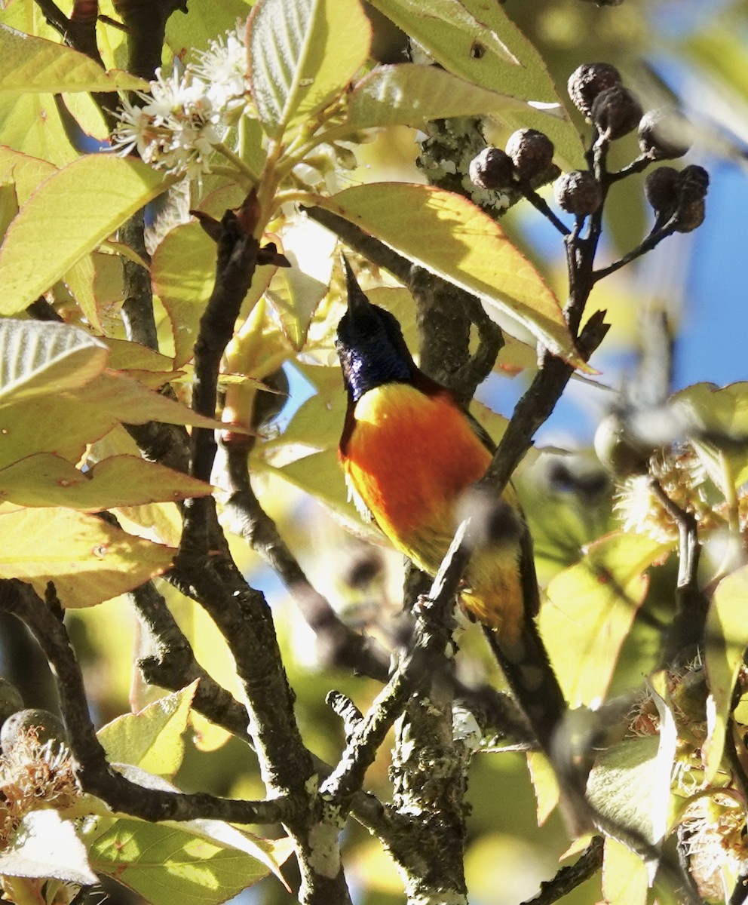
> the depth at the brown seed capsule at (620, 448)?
32.2 centimeters
